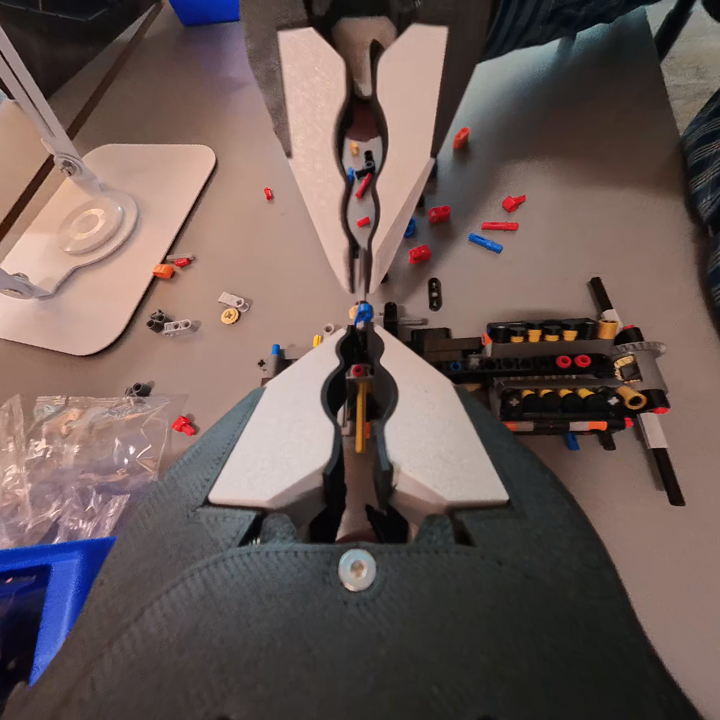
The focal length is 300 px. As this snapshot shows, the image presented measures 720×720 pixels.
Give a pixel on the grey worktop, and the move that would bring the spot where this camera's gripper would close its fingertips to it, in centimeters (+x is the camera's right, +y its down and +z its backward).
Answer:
[545,156], offset (14.0, -13.8, -7.6)

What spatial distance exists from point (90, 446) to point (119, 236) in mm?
180

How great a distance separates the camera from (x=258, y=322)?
21.6 cm

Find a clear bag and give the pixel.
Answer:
[78,448]

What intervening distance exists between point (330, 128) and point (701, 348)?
8.66 inches

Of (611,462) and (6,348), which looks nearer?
(611,462)

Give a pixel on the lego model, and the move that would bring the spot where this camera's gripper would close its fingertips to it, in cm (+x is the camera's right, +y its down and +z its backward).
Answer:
(545, 374), offset (8.8, 2.2, 0.8)

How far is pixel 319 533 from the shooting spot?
0.526 feet

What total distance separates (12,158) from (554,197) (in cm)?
57.7

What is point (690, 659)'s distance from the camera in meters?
0.123

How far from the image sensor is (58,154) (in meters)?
0.277

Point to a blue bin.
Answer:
[47,584]

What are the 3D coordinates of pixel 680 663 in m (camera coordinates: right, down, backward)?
(0.131, 0.124, -0.123)

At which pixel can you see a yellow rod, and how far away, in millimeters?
[360,417], 154 millimeters

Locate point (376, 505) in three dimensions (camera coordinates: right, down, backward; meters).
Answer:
(0.009, 0.078, -0.161)

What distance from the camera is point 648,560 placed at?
0.446 ft

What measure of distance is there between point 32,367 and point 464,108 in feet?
1.344

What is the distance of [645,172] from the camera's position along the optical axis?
0.684 ft

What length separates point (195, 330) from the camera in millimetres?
221

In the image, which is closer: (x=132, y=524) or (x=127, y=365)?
(x=132, y=524)

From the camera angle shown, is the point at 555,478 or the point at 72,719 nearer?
the point at 72,719

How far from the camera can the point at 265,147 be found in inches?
11.26
